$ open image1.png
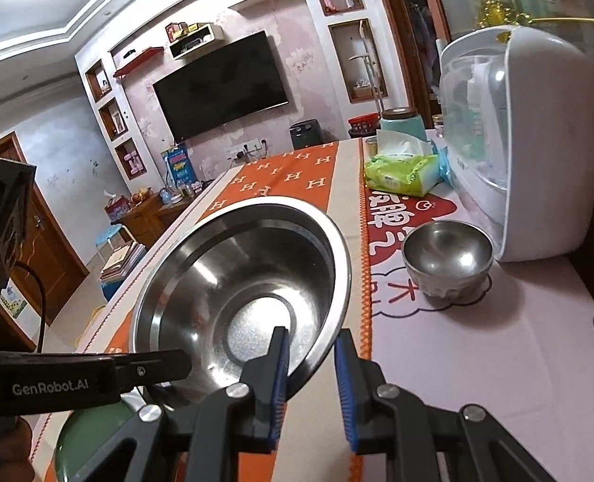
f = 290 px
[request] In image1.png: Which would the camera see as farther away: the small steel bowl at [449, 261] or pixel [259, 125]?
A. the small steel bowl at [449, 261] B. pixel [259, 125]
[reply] B
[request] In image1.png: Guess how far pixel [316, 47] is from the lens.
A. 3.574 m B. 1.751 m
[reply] B
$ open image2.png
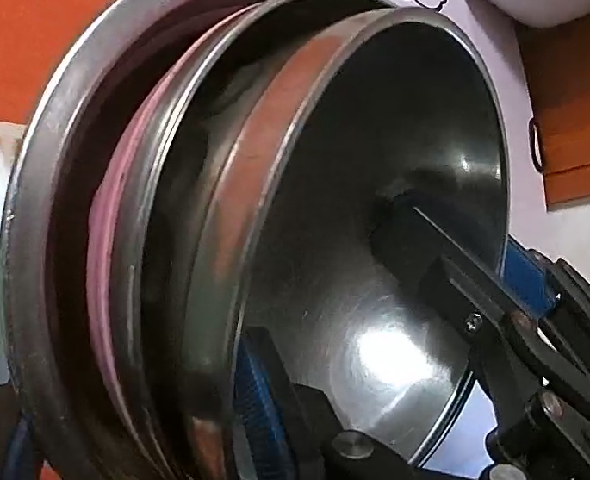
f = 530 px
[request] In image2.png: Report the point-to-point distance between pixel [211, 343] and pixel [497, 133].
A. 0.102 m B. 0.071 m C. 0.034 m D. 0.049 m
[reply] A
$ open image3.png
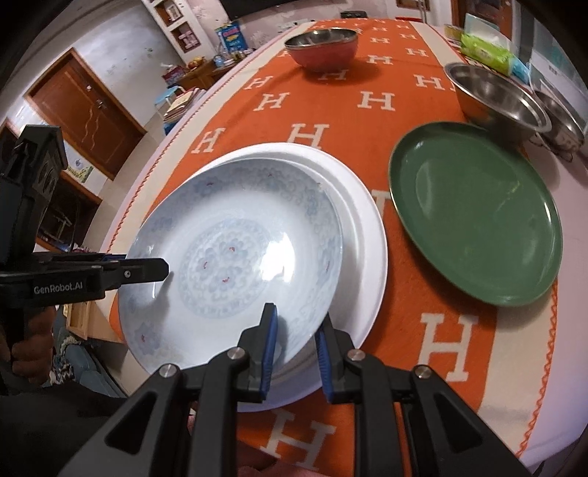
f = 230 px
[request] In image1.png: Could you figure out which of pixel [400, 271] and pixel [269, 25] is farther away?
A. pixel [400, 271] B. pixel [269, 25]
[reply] B
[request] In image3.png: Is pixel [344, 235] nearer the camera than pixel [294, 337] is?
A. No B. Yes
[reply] A
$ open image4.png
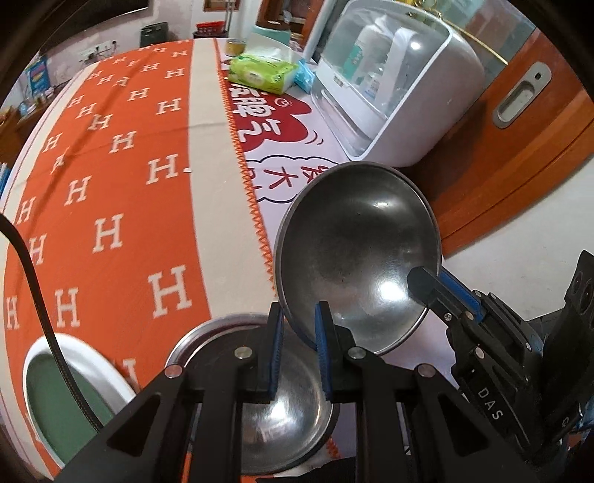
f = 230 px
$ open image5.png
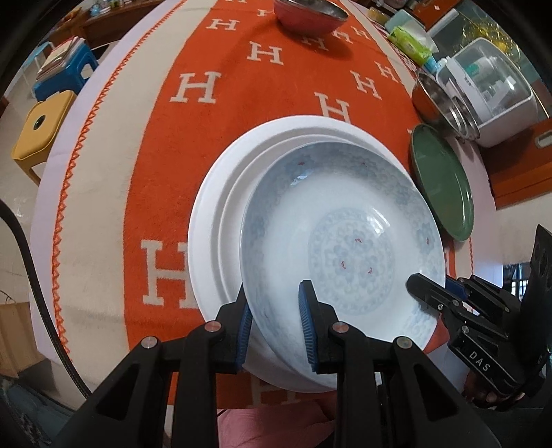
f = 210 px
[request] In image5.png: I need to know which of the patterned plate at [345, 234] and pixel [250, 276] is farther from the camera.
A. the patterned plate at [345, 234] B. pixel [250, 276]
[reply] A
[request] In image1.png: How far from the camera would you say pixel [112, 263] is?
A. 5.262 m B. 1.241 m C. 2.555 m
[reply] B
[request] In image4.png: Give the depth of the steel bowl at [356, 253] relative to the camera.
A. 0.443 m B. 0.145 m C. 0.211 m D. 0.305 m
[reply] B
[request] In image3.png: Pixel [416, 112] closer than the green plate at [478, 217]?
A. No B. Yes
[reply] A
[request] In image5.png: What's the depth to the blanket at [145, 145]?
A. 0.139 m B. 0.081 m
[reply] A
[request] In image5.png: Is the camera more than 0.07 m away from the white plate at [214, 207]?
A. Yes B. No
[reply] A
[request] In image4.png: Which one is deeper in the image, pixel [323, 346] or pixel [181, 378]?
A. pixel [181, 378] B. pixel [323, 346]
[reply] B
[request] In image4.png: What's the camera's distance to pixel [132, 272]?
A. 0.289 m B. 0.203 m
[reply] B
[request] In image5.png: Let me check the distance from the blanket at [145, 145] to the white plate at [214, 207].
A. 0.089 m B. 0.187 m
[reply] A
